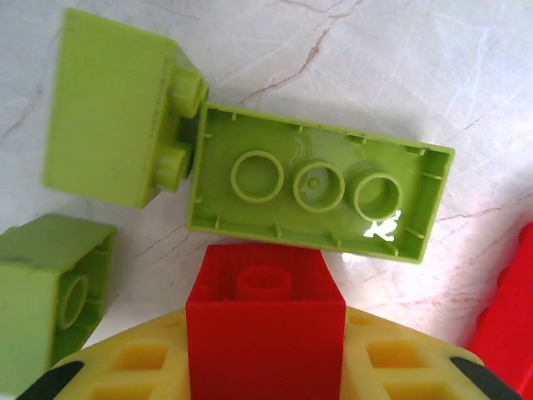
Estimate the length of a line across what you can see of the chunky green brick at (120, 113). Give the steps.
Physical size ≈ 3.1 cm
Edge pixels: (100, 199), (141, 30)
Size in pixels = sqrt((141 - 100)^2 + (199 - 30)^2) = 174 px
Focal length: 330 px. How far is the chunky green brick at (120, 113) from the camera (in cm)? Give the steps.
Depth = focal length * physical size / size in pixels = 330 * 3.1 / 174 = 5.9 cm
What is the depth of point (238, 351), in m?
0.06
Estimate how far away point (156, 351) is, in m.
0.07
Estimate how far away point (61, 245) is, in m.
0.08
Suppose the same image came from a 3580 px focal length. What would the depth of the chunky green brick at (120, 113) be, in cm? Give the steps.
Depth = focal length * physical size / size in pixels = 3580 * 3.1 / 174 = 63.8 cm
